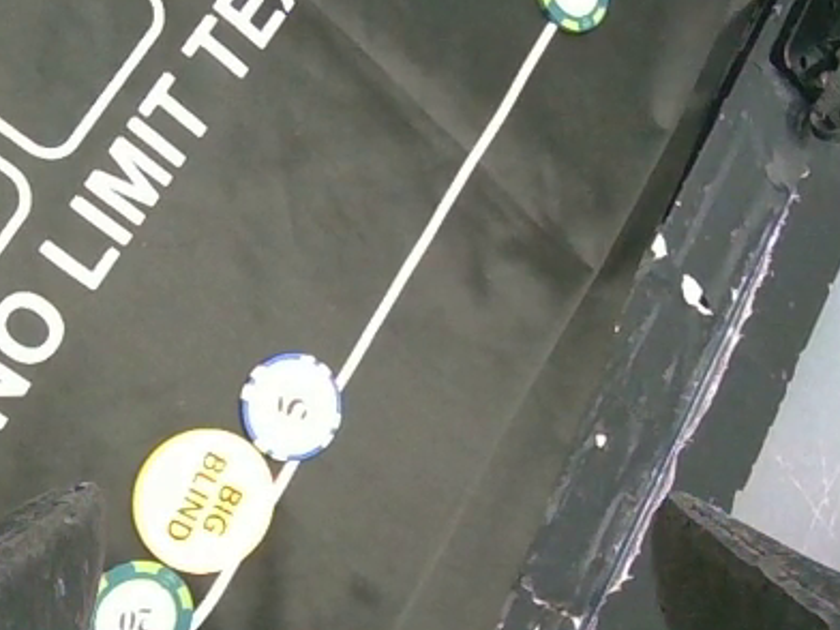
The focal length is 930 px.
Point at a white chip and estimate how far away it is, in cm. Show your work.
Location: (288, 393)
Edge pixels: (284, 356), (299, 458)
Size in the image = sqrt((299 - 284)^2 + (458 - 356)^2) = 103 px
Actual size: about 3.8 cm
Distance from the camera = focal length * actual size / size in the image = 930 * 3.8 / 103 = 34.3 cm
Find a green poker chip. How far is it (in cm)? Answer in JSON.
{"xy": [142, 622], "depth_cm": 31.7}
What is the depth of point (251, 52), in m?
0.33
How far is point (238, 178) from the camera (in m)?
0.33
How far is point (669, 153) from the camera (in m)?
0.44
